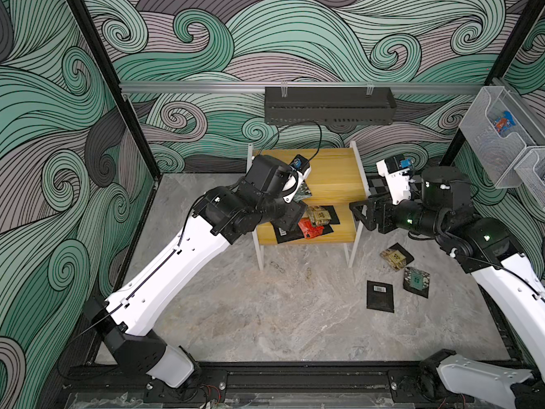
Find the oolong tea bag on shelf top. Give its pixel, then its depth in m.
(394, 259), 0.976 m
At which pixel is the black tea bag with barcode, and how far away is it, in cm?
(380, 295), 90.5 cm
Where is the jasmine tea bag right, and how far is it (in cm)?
(417, 281), 92.9 cm
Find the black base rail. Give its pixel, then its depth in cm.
(304, 383), 75.9 cm
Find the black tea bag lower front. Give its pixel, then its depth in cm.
(298, 233), 85.2 cm
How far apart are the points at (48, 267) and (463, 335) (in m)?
1.085
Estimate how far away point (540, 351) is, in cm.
40.1
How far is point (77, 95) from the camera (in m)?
0.812
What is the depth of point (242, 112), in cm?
107.8
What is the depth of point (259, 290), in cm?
91.6
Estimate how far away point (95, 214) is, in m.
0.887
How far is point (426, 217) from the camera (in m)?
0.522
